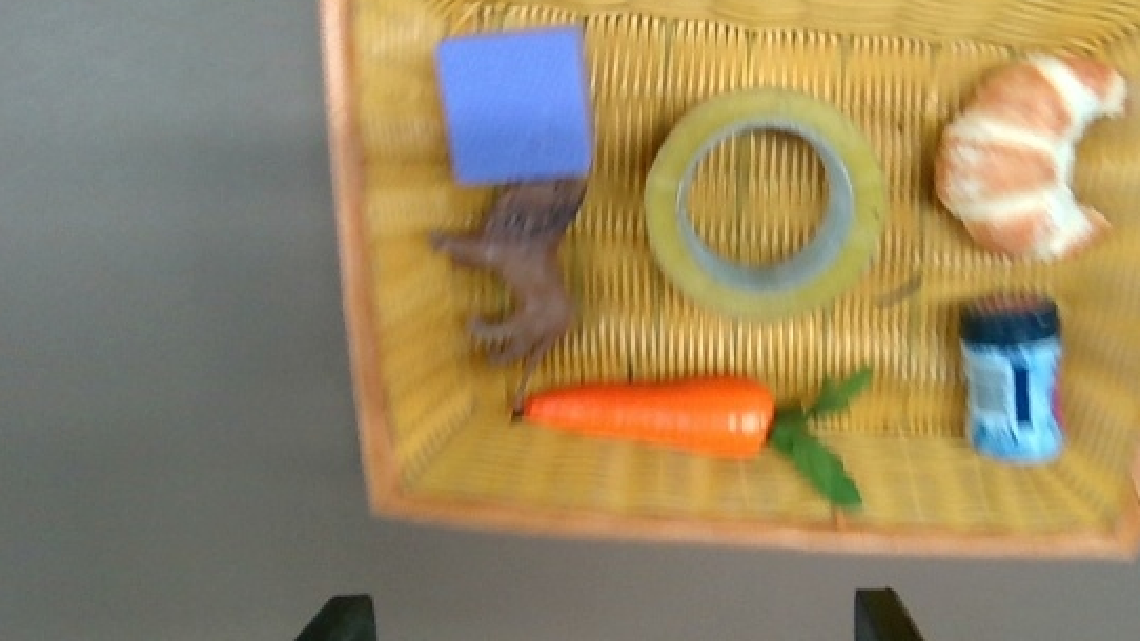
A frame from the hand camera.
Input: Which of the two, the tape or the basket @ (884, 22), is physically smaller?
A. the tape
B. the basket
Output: A
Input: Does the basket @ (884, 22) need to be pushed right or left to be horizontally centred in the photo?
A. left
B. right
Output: A
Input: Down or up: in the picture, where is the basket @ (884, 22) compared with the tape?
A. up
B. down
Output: A
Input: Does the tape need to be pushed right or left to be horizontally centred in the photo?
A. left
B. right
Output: A
